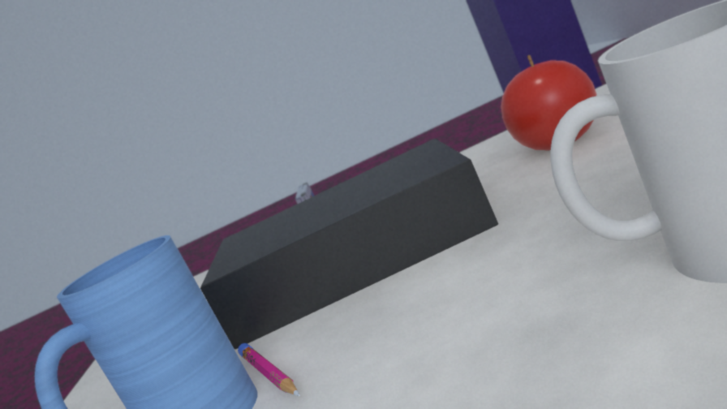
Query: What distance separates the spot at pixel (x=598, y=366) from the pencil located at (x=268, y=369)? (Unit: cm) Use a full sentence.
Result: Going straight from the spot at pixel (x=598, y=366) to the pencil located at (x=268, y=369) covers 19.9 cm.
Query: the depth at the spot at pixel (x=255, y=376)? (Unit: cm) Use a full sentence.
Result: The spot at pixel (x=255, y=376) sits 41.0 cm from the camera.
Query: what is distance of the box located at (x=345, y=240) to the camera
(Unit: cm) Use a full sentence.
Result: The box located at (x=345, y=240) is at a depth of 45.9 cm.
Query: what depth is the mug located at (x=664, y=138) at
(Unit: cm) Use a full sentence.
Result: From the viewpoint of this photo, the mug located at (x=664, y=138) is 26.9 cm away.
Query: Can you tell how much farther the camera is from the spot at pixel (x=474, y=184) than from the pencil located at (x=268, y=369)? (Unit: cm) Use a full sentence.
Result: Along the optical axis, the spot at pixel (x=474, y=184) is offset behind the pencil located at (x=268, y=369) by 6.9 cm.
Query: What's the camera's distance to the spot at pixel (x=598, y=366)? (Unit: cm) Use a full sentence.
Result: The depth of the spot at pixel (x=598, y=366) is 26.7 cm.
Query: From this vantage point, how far off is the spot at pixel (x=625, y=285)? (Unit: cm) Use a full sentence.
Result: The spot at pixel (x=625, y=285) is at a depth of 31.6 cm.
